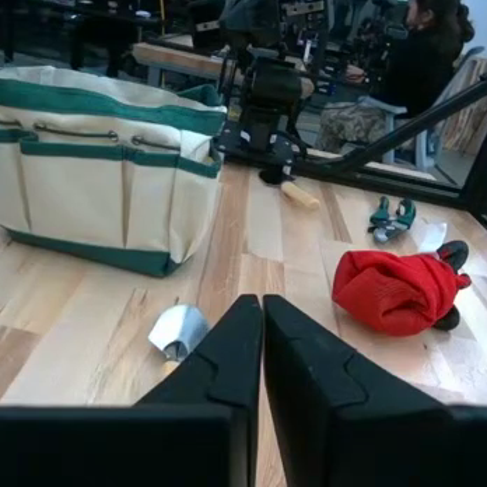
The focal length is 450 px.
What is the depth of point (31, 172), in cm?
37.4
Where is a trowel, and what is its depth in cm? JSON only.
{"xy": [179, 330], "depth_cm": 33.1}
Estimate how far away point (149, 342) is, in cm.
33.8
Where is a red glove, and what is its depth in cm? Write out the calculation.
Position in the image: (393, 290)
Endpoints: (333, 289), (454, 298)
Size in pixels = √((454 − 333)² + (298 − 289)²) = 121 px
Real size ≈ 10.5 cm
Distance from the camera = focal length × real size / size in pixels = 450 × 10.5 / 121 = 39.0 cm
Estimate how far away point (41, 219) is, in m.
0.397
